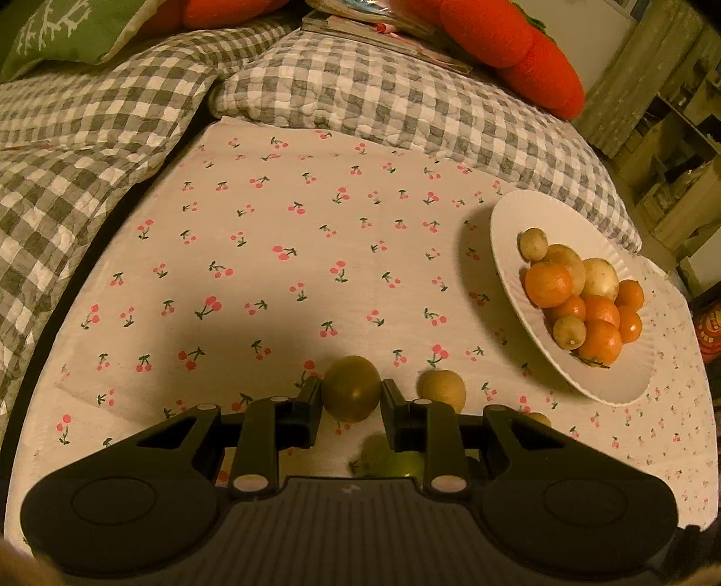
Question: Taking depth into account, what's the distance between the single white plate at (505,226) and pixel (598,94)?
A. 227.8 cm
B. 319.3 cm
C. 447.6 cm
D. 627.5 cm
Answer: A.

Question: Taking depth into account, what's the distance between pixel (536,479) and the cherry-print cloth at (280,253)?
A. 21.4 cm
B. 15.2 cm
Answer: A.

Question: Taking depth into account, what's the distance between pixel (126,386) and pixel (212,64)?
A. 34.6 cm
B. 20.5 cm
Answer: A.

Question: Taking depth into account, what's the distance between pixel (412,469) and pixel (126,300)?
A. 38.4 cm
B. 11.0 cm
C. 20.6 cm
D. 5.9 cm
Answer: C.

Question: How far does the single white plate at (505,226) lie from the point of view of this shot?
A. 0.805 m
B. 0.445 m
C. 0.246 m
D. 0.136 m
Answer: C.

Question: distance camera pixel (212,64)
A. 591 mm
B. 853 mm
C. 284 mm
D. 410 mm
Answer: C.

